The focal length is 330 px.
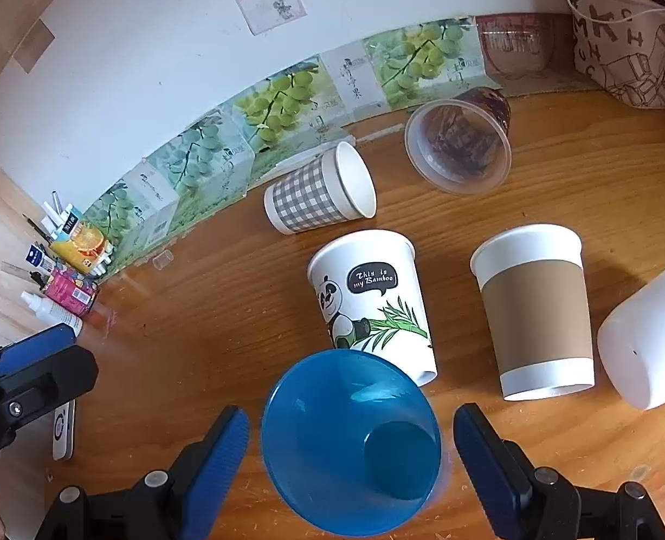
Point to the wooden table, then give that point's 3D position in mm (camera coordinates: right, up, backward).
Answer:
(619,182), at (259, 95, -217)

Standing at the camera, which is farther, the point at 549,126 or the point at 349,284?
the point at 549,126

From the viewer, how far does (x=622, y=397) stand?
13.4cm

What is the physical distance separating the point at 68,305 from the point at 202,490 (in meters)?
0.58

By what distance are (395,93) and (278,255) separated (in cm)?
29.6

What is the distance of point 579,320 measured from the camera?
13.0 cm

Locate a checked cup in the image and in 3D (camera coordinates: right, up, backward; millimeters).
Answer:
[321, 193], at (-10, 63, -267)

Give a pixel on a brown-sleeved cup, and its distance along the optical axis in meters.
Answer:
[537,312], 0.139 meters

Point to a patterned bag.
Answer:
(635, 57)

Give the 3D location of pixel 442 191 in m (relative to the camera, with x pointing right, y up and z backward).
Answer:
(0.098, 0.074, -0.288)

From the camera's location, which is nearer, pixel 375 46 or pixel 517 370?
pixel 517 370

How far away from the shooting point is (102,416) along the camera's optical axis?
312 millimetres

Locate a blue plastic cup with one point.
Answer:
(353, 442)

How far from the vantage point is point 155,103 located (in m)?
0.40

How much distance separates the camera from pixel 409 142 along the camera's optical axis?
26.7 centimetres

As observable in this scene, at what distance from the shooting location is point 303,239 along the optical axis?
0.32 m

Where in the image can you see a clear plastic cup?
[459, 147]

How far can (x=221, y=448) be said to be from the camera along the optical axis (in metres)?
0.08

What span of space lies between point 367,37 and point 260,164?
233mm

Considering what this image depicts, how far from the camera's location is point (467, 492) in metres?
0.15

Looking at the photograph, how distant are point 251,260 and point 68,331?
19.3 cm

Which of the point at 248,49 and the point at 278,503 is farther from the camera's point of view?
the point at 248,49

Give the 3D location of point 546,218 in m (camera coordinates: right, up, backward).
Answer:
(0.171, 0.048, -0.229)
